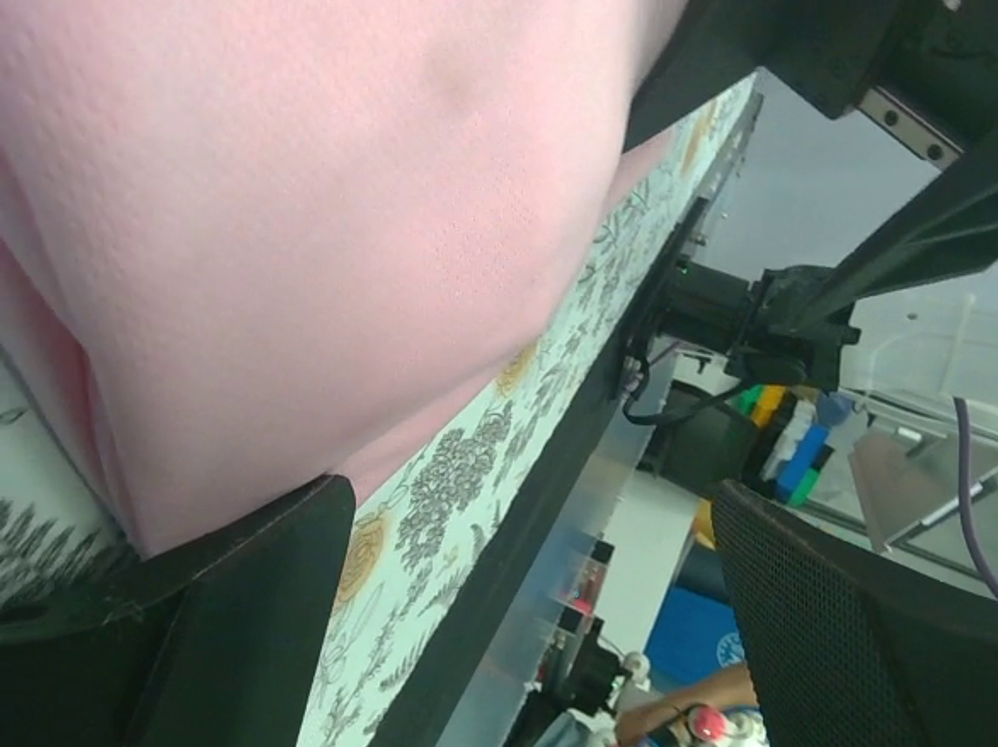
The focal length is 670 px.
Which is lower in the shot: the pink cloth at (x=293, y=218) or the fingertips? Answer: The fingertips.
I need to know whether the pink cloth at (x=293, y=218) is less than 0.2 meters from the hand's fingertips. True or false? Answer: True.
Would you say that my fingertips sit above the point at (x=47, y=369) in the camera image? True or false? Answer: False.
